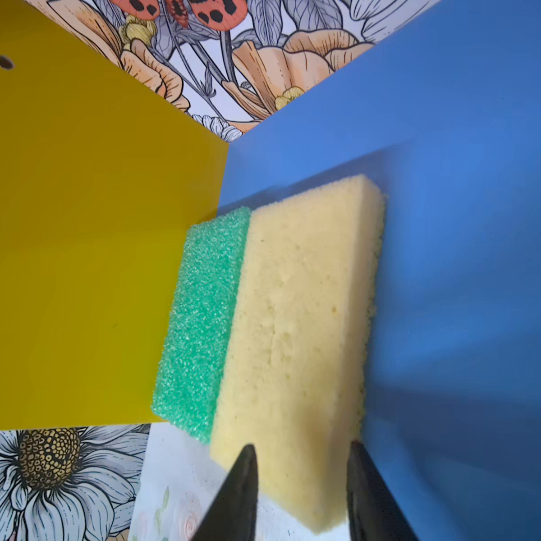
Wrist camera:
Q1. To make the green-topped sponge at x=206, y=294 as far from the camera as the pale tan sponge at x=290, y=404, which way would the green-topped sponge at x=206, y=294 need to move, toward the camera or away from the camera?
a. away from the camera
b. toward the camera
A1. b.

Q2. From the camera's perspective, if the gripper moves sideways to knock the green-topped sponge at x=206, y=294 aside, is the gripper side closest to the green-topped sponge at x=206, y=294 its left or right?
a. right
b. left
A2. b.

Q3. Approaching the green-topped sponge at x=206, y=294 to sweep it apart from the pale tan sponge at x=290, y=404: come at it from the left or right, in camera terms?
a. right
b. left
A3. a.

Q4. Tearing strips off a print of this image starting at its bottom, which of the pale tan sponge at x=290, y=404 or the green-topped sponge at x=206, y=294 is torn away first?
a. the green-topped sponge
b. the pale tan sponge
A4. b.

